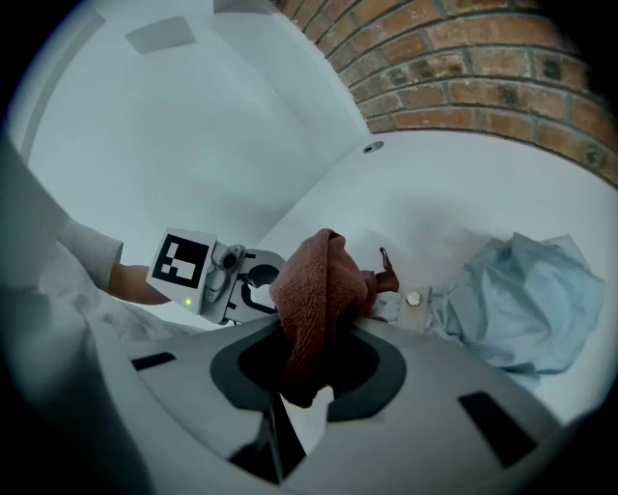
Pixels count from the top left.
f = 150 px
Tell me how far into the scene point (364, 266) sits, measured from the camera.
206 millimeters
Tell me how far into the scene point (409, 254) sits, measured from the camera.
171 millimeters
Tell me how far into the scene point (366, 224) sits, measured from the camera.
245 millimeters
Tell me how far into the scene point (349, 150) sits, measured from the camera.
459 millimeters
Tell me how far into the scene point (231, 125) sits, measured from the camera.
333 millimeters
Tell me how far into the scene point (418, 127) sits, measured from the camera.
281 millimeters
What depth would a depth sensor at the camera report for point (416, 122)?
274 millimeters
